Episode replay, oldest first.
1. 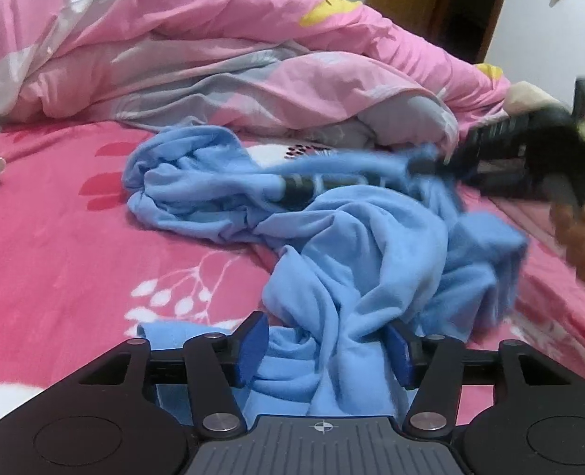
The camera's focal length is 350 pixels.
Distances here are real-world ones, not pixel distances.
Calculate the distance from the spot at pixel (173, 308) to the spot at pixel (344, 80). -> Roughly 41.1 centimetres
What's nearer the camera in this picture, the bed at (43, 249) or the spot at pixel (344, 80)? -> The bed at (43, 249)
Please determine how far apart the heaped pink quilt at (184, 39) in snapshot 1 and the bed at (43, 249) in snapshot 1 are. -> Roughly 34.0 centimetres
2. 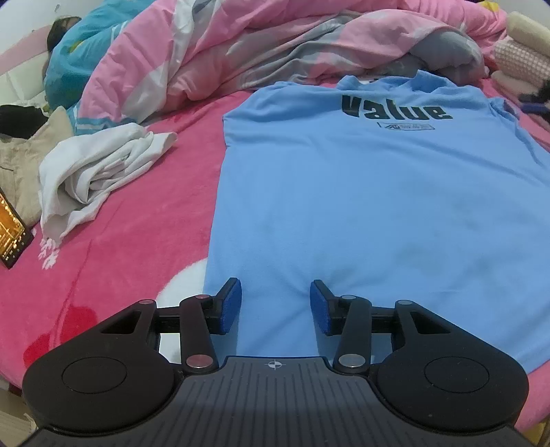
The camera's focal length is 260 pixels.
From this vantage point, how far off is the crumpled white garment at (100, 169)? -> Roughly 26.0 centimetres
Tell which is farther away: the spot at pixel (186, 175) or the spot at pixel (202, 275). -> The spot at pixel (186, 175)
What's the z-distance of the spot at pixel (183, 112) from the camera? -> Roughly 41.9 centimetres
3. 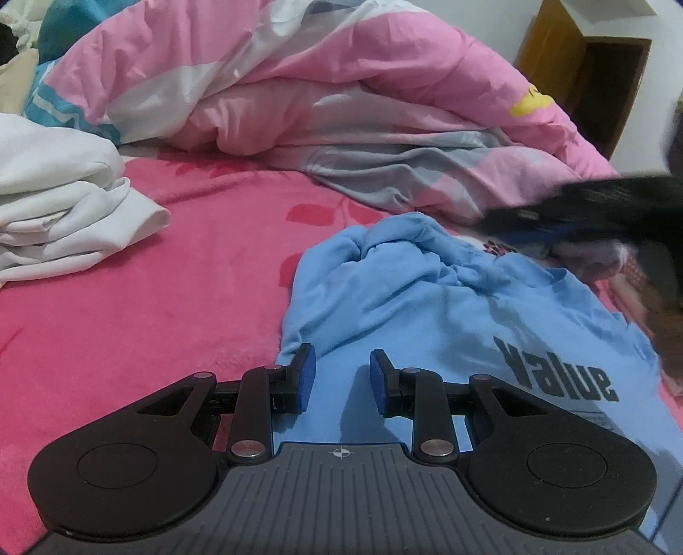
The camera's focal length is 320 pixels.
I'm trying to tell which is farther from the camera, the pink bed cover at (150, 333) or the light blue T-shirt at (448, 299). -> The light blue T-shirt
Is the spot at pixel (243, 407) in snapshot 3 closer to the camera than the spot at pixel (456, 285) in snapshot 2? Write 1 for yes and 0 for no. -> 1
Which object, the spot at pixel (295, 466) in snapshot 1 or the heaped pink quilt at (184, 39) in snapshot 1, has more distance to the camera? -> The heaped pink quilt at (184, 39) in snapshot 1
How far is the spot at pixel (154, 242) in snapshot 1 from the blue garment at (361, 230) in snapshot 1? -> Roughly 14.7 centimetres
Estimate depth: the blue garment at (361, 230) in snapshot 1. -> Roughly 15.2 centimetres
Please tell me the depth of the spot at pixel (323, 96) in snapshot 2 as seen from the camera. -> Roughly 31.1 centimetres
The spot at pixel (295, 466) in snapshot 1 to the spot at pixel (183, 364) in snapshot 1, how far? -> Roughly 4.8 centimetres
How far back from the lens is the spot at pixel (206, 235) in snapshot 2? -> Roughly 19.7 centimetres
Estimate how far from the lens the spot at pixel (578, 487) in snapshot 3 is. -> Roughly 4.0 centimetres
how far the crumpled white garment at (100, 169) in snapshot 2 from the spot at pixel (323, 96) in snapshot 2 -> Roughly 30.5 centimetres
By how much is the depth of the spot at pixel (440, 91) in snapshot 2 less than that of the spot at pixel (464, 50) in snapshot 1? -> 162.5 centimetres
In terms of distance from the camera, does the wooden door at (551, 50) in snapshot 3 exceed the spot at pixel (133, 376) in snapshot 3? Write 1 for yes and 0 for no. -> 1
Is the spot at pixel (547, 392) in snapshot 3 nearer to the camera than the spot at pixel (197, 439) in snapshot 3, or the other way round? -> The spot at pixel (197, 439) in snapshot 3
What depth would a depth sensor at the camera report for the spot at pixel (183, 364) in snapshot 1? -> Roughly 8.9 centimetres
